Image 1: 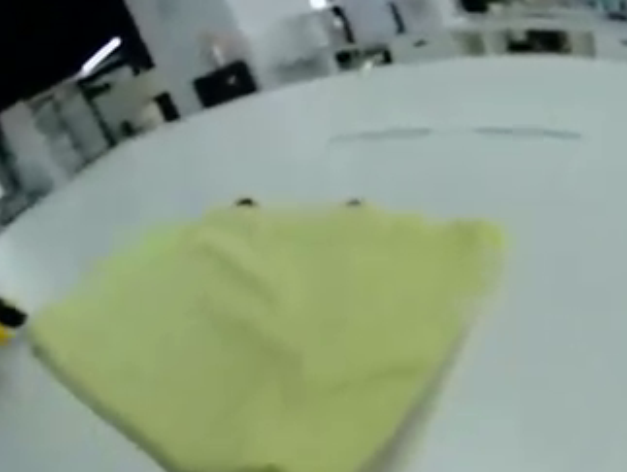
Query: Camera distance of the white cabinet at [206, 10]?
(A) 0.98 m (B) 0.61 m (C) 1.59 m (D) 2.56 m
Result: D
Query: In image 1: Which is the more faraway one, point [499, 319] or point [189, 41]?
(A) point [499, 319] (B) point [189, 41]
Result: B
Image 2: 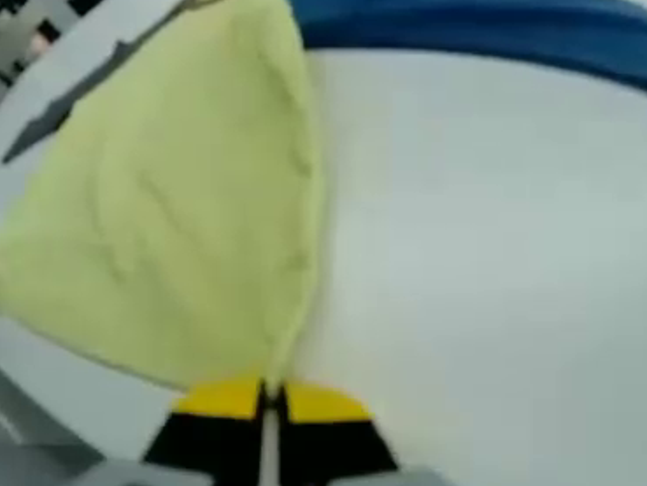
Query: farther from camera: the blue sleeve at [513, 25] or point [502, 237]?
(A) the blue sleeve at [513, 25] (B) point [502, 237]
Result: A
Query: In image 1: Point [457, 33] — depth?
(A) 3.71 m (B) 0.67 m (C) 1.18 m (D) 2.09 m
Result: D
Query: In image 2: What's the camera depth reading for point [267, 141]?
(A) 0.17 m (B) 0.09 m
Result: A
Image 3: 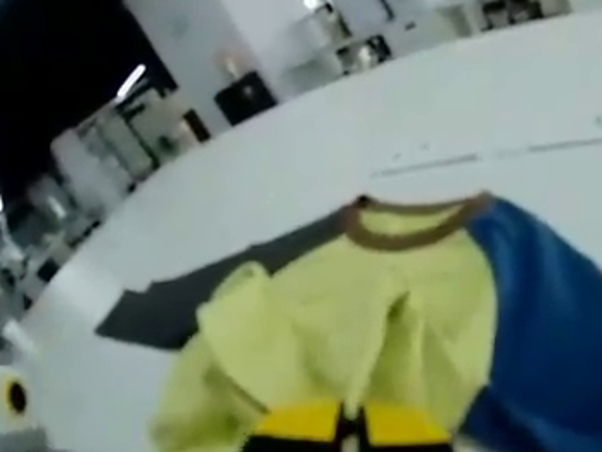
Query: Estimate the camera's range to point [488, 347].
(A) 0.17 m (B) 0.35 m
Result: A
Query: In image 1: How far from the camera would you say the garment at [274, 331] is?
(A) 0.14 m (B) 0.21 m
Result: B
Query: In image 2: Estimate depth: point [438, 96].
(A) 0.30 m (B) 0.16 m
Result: B
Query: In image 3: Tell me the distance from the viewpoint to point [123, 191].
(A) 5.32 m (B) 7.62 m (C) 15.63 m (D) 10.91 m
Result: A
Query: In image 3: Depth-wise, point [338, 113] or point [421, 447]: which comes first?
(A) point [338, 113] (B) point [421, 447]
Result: B
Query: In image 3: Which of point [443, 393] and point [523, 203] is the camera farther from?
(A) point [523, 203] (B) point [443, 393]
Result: A
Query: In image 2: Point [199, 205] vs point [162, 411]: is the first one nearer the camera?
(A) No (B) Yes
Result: A
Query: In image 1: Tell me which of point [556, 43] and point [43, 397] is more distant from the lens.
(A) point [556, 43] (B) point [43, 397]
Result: A
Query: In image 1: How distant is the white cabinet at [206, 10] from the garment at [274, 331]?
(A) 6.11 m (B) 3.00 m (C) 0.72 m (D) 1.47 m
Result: B
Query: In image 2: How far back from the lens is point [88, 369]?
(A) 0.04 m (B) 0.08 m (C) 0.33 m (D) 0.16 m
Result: D
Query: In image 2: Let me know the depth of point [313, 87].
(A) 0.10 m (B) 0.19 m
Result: B
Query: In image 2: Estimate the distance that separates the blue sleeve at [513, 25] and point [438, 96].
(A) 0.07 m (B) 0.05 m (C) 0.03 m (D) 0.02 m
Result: A
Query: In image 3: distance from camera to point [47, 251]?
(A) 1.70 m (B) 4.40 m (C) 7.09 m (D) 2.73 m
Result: B
